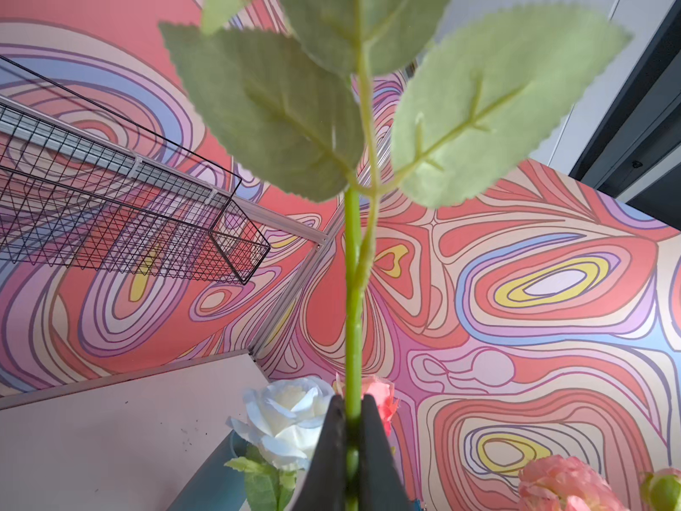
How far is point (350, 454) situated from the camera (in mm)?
75

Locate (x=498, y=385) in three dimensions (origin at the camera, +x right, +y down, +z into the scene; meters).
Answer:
(0.379, 0.291, 0.680)

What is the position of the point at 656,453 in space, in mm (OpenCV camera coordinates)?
(621, 365, 550)

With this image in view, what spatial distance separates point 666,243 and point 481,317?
386mm

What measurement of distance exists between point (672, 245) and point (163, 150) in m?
0.994

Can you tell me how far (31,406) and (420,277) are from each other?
0.833m

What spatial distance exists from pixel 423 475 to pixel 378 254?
0.553m

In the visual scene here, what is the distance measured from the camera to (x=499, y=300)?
696mm

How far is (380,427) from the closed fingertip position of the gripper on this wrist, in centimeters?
2.0

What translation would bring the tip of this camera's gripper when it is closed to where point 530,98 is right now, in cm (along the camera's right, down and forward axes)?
(4.1, -8.3, -3.2)

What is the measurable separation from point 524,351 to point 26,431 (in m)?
0.966

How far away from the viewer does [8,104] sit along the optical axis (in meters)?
0.315

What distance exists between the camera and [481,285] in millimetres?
719

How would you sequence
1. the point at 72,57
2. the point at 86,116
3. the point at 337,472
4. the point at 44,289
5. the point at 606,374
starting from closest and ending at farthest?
the point at 337,472 < the point at 72,57 < the point at 86,116 < the point at 44,289 < the point at 606,374

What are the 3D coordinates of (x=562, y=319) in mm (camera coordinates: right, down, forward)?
(503, 135, 637)

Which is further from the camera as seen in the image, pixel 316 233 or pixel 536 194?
pixel 316 233

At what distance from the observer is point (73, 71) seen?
1.204 ft

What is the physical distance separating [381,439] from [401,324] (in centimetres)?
75.7

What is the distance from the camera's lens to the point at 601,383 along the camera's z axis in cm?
59.7

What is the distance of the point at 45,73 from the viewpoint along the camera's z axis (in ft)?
1.151

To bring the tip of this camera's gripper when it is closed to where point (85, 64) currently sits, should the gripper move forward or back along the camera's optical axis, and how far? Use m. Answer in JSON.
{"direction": "forward", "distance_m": 0.274}

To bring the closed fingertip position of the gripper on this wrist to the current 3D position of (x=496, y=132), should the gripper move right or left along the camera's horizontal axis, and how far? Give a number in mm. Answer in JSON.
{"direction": "right", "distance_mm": 36}

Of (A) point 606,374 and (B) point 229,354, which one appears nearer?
(A) point 606,374

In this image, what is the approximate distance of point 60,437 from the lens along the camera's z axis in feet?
1.647

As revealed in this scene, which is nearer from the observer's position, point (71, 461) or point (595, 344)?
point (71, 461)

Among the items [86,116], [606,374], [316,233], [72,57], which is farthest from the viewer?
[316,233]

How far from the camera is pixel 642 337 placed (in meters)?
0.575
